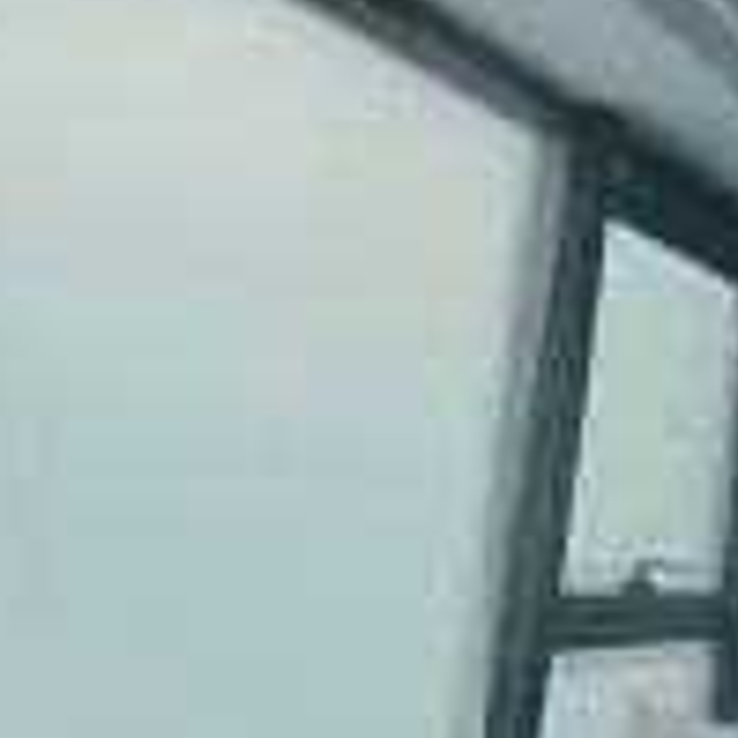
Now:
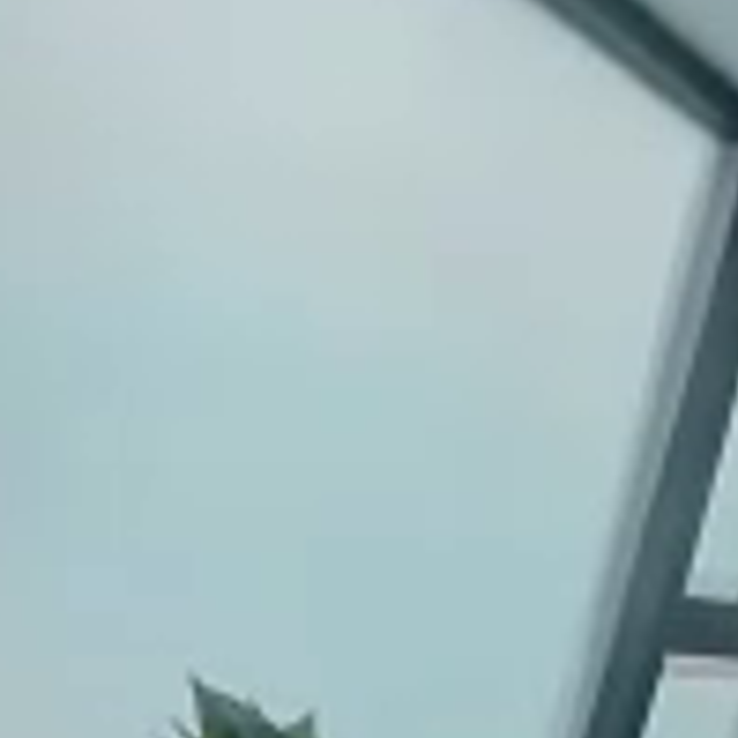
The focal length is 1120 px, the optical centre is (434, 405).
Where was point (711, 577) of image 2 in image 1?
[587, 570]
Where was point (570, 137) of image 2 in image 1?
[381, 155]
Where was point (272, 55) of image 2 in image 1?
[64, 108]
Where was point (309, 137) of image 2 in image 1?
[114, 187]
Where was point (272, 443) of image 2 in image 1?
[115, 503]
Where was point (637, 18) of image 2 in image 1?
[438, 25]
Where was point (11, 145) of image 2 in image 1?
out of view
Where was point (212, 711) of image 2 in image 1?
out of view
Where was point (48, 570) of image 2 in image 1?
out of view
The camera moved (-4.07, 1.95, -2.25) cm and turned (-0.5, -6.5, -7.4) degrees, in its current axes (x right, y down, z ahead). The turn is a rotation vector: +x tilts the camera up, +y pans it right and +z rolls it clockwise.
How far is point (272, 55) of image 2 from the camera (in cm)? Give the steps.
In image 1: (64, 108)
Lens distortion: too large to triangulate
Depth by eye ≈ 124.9 cm
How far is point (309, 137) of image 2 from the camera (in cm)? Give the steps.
In image 1: (114, 187)
Lens distortion: too large to triangulate
Depth by eye ≈ 130.5 cm
